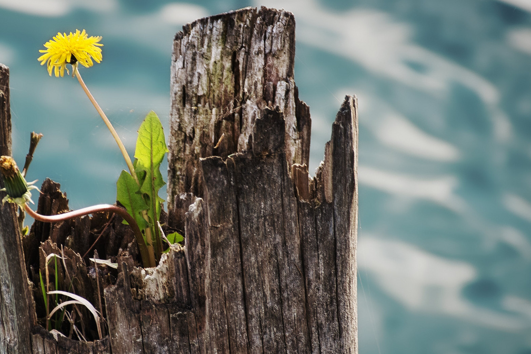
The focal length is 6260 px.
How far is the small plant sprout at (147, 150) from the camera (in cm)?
322.7
